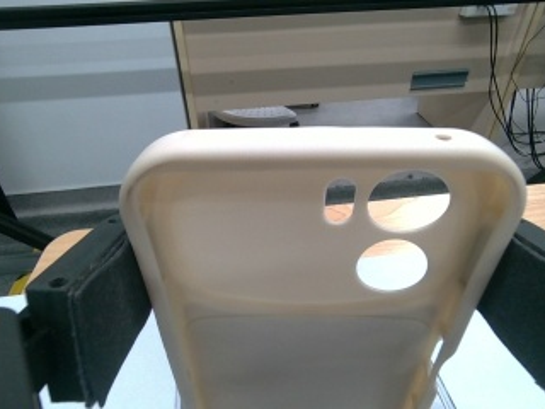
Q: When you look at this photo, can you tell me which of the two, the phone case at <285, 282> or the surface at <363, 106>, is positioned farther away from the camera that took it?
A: surface at <363, 106>
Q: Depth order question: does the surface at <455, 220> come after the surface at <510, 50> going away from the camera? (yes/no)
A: No.
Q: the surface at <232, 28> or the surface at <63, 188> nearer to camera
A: surface at <232, 28>
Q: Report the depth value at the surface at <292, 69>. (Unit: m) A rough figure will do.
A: 1.3
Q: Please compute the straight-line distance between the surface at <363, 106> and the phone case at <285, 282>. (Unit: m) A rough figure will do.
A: 2.1
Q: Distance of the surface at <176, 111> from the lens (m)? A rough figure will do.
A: 1.3
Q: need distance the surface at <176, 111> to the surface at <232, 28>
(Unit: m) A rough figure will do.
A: 0.3
